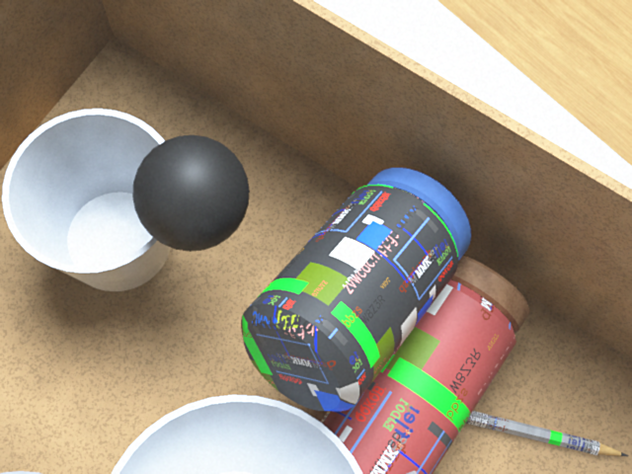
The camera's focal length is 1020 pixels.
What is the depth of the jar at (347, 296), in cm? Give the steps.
True size ≈ 12.8 cm
Edges: (275, 387), (439, 183)
Size in pixels = √((439 − 275)² + (387 − 183)²) = 262 px
Distance = focal length × true size / size in pixels = 1020 × 12.8 / 262 = 49.8 cm
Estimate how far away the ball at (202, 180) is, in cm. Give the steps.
True size ≈ 5.5 cm
Edges: (150, 234), (231, 152)
Size in pixels = √((231 − 150)² + (234 − 152)²) = 115 px
Distance = focal length × true size / size in pixels = 1020 × 5.5 / 115 = 48.8 cm
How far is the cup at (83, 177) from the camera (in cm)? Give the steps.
True size ≈ 9.3 cm
Edges: (79, 111), (90, 284)
Size in pixels = √((90 − 79)² + (284 − 111)²) = 173 px
Distance = focal length × true size / size in pixels = 1020 × 9.3 / 173 = 54.8 cm
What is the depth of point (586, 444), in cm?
56.2
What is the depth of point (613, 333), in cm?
56.9
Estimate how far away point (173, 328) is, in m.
0.587
